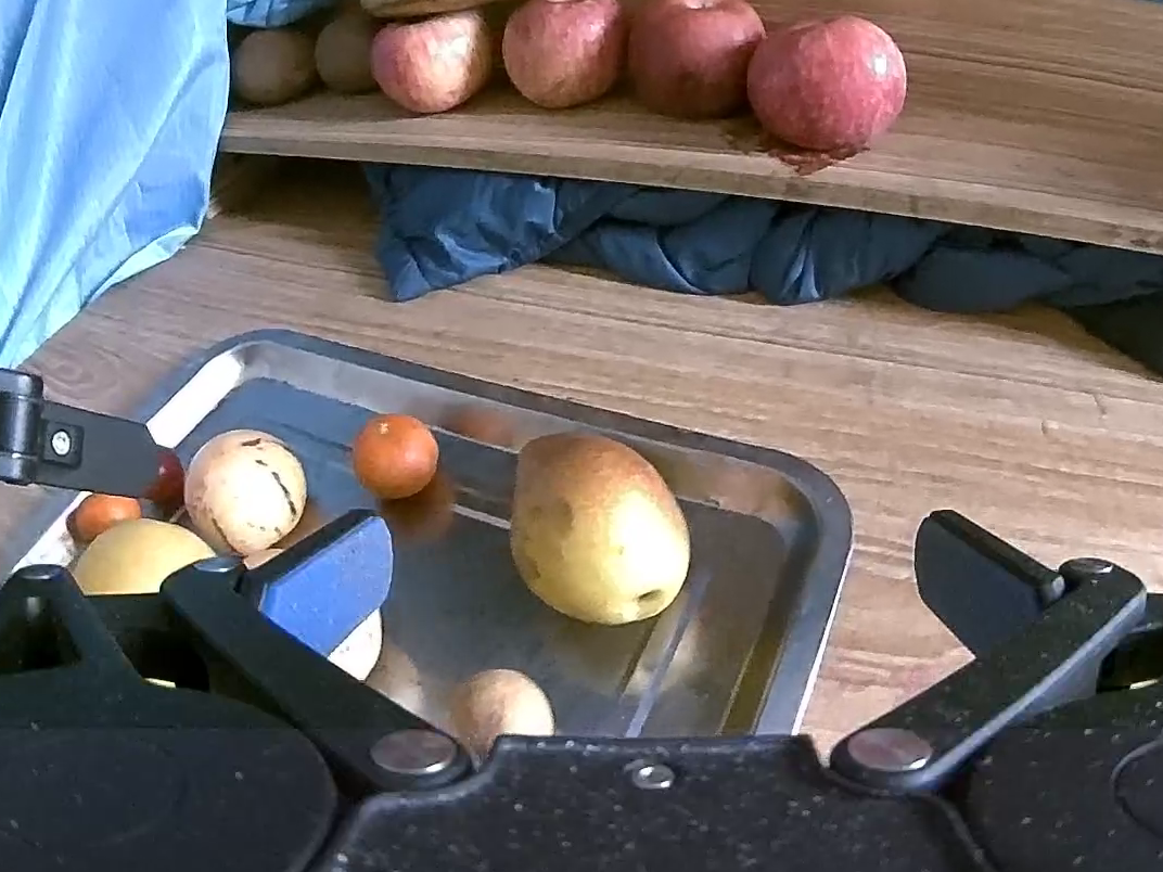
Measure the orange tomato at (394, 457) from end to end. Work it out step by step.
True span ≈ 3.1 cm
Endpoints: (394, 414), (394, 498)
Span in pixels = 498 − 414 = 84 px
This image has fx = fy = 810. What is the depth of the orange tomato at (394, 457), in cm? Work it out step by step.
Distance from the camera = focal length × true span / span in pixels = 810 × 3.1 / 84 = 29.9 cm
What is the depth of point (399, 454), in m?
0.286
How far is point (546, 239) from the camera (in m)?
0.407
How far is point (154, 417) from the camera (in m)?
0.319
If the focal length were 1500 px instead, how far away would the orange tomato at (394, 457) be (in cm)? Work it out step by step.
Distance from the camera = focal length × true span / span in pixels = 1500 × 3.1 / 84 = 55.4 cm
